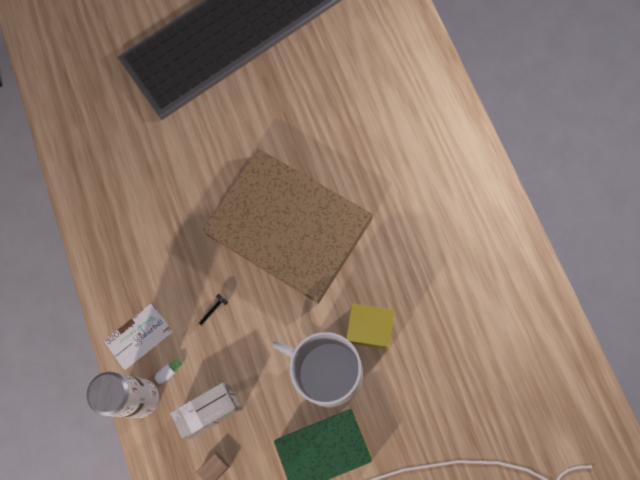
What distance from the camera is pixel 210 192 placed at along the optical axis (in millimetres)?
1083

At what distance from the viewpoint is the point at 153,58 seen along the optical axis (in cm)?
113.3

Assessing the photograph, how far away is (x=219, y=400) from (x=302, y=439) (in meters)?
0.120

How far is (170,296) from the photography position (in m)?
1.046

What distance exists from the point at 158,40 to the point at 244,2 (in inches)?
5.83

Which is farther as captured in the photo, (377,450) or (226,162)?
(226,162)

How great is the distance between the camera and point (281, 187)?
3.429 ft

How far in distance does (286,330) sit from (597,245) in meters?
0.959

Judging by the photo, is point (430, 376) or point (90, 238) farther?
point (90, 238)

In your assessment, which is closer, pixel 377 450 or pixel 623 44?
pixel 377 450

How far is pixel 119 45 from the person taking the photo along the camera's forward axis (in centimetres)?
116.0

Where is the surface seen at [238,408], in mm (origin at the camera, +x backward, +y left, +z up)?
(-966, 109, -225)

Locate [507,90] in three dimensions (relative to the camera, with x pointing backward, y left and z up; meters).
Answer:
(-1.795, -0.464, 0.370)

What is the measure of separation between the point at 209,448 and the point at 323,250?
1.024ft

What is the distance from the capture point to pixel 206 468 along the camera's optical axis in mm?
959

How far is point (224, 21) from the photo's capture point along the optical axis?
44.75 inches

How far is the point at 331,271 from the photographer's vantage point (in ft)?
3.304
